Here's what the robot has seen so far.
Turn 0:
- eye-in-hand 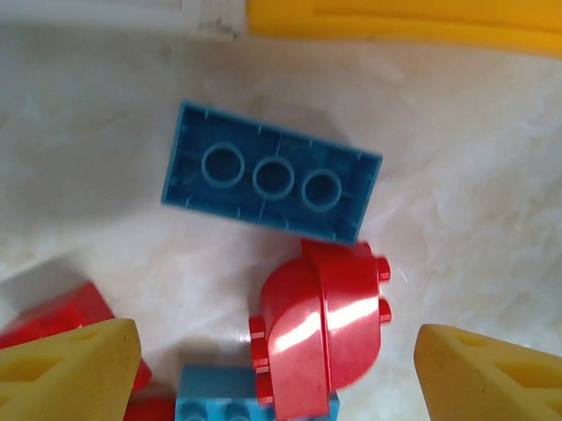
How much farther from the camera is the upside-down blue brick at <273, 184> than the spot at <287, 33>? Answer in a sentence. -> Taking the spot at <287, 33> as the reference, the upside-down blue brick at <273, 184> is farther away by 22 mm.
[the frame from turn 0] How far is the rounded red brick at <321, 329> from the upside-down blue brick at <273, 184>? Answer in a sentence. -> Going straight from the rounded red brick at <321, 329> to the upside-down blue brick at <273, 184> covers 49 mm.
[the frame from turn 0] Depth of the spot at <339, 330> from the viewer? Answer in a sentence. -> Relative to the camera, the spot at <339, 330> sits at a depth of 112 mm.
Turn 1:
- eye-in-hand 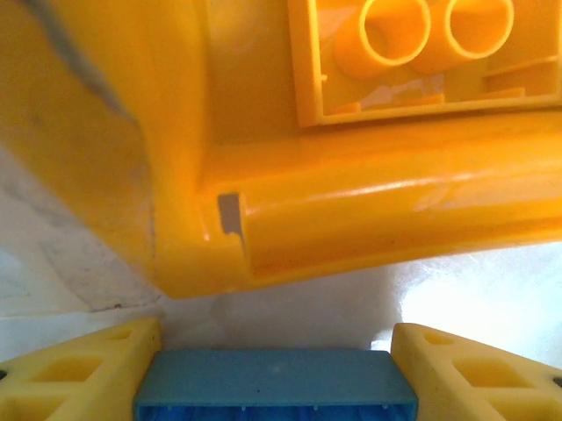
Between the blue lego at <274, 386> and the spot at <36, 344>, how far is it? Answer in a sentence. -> In the real scene, the spot at <36, 344> and the blue lego at <274, 386> are separated by 67 mm, point to point.
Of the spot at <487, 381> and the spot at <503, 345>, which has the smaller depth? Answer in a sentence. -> Between the spot at <487, 381> and the spot at <503, 345>, the one that comes first in depth is the spot at <487, 381>.
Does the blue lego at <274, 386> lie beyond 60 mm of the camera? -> yep
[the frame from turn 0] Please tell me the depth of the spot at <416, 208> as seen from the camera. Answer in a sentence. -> The depth at the spot at <416, 208> is 140 mm.
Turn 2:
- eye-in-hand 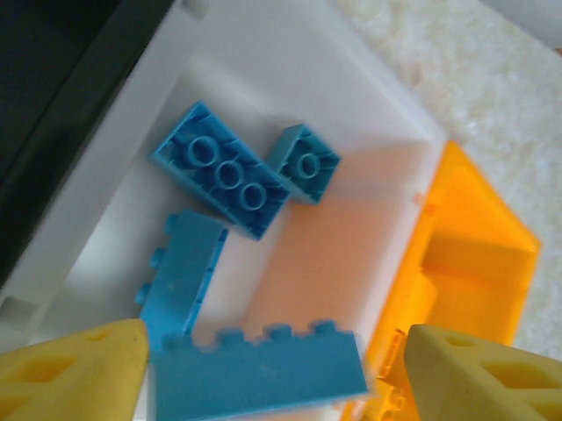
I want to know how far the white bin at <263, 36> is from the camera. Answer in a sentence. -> Measured from the camera, the white bin at <263, 36> is 129 mm away.
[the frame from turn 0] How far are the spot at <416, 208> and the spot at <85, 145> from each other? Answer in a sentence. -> The vector from the spot at <416, 208> to the spot at <85, 145> has a length of 127 mm.
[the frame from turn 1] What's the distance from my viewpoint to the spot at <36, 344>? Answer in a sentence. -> The camera sees the spot at <36, 344> at a depth of 92 mm.
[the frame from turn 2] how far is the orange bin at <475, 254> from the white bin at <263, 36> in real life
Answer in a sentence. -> In the real scene, the white bin at <263, 36> and the orange bin at <475, 254> are separated by 185 mm, point to point.
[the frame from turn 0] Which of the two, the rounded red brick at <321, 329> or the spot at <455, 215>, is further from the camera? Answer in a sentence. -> When the rounded red brick at <321, 329> and the spot at <455, 215> are compared by camera distance, the farther is the spot at <455, 215>.
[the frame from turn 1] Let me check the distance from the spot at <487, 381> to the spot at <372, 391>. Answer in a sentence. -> Measured point to point, the spot at <487, 381> and the spot at <372, 391> are 24 mm apart.
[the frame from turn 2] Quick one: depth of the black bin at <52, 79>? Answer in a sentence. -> From where the picture was taken, the black bin at <52, 79> is about 140 mm away.
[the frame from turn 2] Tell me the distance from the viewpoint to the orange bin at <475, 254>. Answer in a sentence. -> Along the camera's viewing axis, the orange bin at <475, 254> is 219 mm out.
